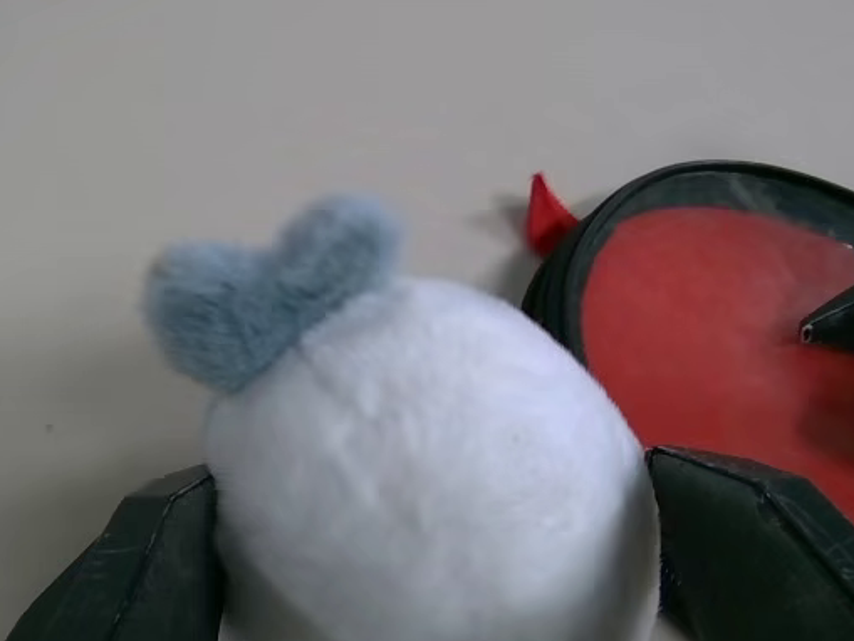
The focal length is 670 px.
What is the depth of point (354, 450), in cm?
8.0
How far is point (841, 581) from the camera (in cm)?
6.3
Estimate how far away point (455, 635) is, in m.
0.077
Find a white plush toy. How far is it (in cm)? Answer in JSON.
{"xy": [430, 500], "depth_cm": 7.8}
